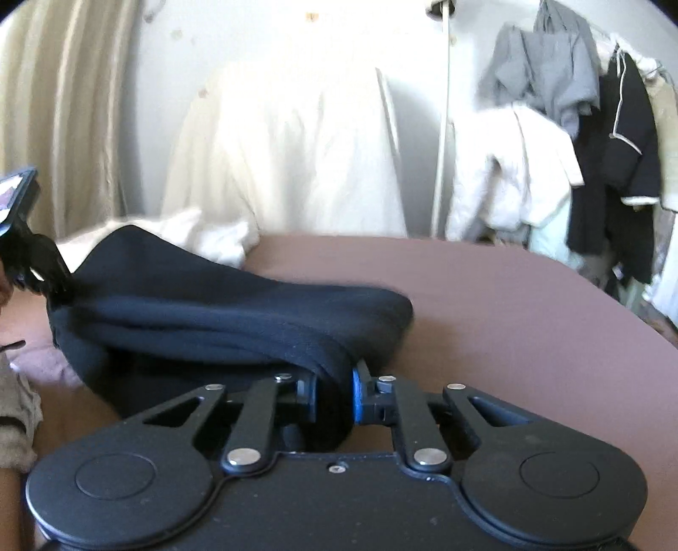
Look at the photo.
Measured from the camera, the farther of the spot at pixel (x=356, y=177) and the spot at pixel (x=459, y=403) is the spot at pixel (x=356, y=177).
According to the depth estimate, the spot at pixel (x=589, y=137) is 86.0 cm from the camera.
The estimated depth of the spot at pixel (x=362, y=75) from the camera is 80.4 cm.
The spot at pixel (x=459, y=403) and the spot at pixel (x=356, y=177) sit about 91.7 cm from each other.
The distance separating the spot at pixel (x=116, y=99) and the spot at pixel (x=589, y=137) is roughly 193.2 cm.
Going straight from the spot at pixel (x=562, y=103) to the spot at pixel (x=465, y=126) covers 45.4 cm.
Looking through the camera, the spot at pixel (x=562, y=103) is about 83.6 cm away.
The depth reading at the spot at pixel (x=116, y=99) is 87.6 cm.
